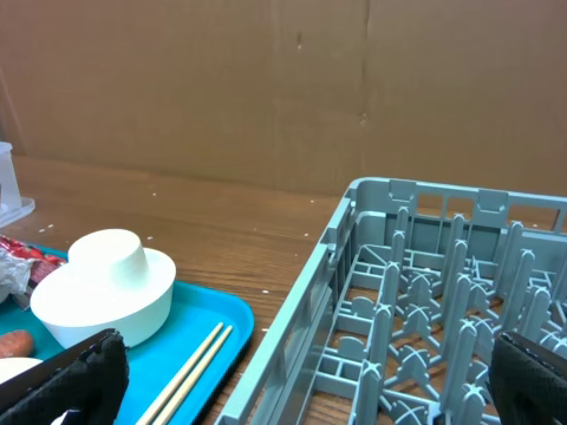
[INFO] the spot at (358, 352) z-depth: 31.1 cm.
[INFO] depth of the spot at (256, 372): 19.8 cm.
[INFO] the spot at (66, 381) vs the spot at (96, 239) nearer: The spot at (66, 381).
